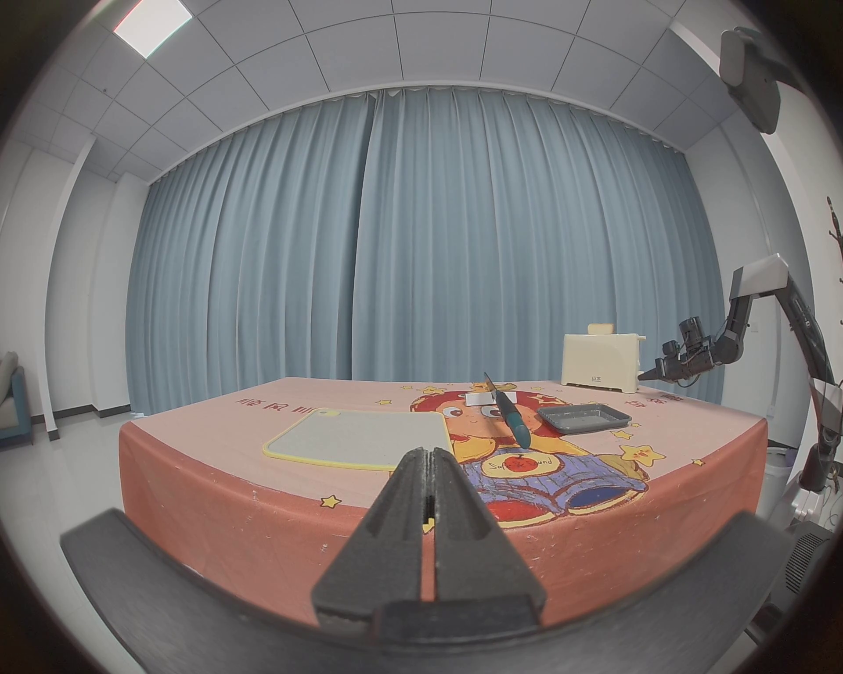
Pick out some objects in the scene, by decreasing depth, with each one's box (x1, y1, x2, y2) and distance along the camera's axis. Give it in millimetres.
- cream toaster: [561, 324, 646, 393]; 533 mm
- black plastic tray: [538, 404, 631, 435]; 352 mm
- knife with green handle: [484, 373, 531, 449]; 284 mm

